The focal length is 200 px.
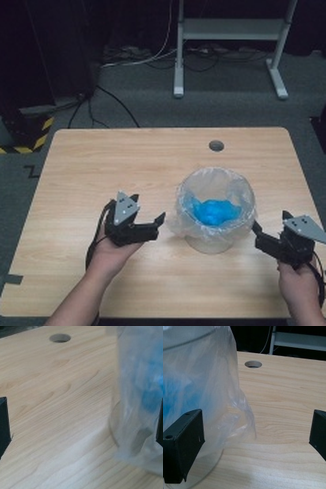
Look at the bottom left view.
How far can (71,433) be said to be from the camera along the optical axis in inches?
9.64

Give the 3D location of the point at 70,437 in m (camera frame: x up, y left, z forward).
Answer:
(-0.037, 0.014, 0.240)

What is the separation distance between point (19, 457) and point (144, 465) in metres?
0.14

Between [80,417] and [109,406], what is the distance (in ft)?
0.15

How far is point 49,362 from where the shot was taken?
14.15 inches

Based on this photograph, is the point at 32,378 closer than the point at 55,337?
Yes

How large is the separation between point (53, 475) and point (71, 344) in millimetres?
294

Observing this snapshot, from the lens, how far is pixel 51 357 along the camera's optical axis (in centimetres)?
37.0

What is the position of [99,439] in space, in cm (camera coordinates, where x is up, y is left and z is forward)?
(-3.8, -2.2, 24.1)

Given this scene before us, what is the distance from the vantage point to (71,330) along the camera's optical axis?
1.533ft

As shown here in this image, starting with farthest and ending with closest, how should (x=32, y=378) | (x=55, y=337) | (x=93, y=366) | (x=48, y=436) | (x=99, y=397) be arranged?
(x=55, y=337) → (x=93, y=366) → (x=32, y=378) → (x=99, y=397) → (x=48, y=436)

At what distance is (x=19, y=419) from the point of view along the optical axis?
255 millimetres

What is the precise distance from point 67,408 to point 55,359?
134mm

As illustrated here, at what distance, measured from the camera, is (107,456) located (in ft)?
0.74

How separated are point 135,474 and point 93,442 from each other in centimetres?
5.6

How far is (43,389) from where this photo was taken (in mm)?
302

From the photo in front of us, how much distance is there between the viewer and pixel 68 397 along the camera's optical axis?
0.960ft

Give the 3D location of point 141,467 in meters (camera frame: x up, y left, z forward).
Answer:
(-0.064, -0.064, 0.217)

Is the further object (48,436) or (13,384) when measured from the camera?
(13,384)

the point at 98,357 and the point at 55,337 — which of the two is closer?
the point at 98,357

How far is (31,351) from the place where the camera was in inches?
15.21

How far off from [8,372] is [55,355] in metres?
0.10

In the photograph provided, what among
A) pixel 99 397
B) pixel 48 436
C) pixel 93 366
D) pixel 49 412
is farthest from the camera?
pixel 93 366
